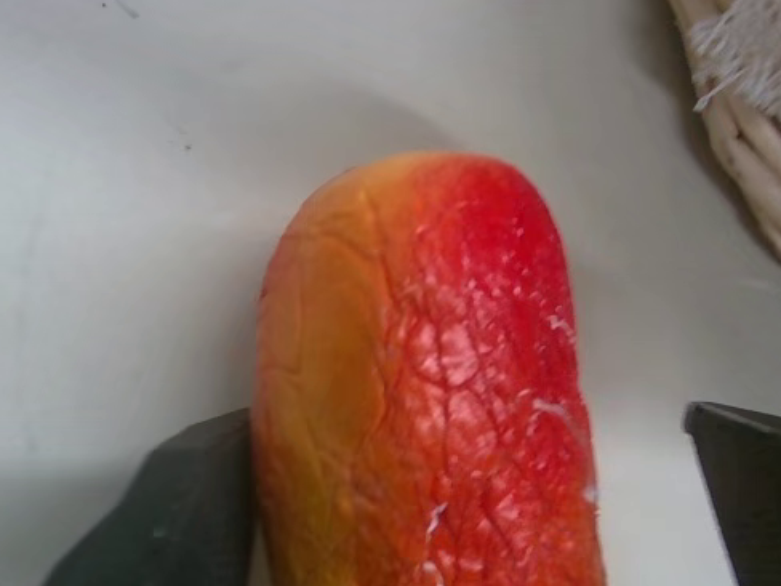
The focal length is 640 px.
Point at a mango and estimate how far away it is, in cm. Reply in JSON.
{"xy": [434, 474], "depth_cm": 6.7}
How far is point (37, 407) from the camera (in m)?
0.10
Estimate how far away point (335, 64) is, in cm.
11.6
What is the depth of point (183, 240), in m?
0.10
